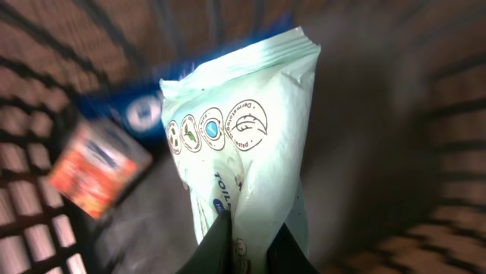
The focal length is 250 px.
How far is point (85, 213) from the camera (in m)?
0.232
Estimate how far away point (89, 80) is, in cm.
21.4
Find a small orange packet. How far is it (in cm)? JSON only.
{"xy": [103, 159], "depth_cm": 19.4}
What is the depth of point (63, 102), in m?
0.222
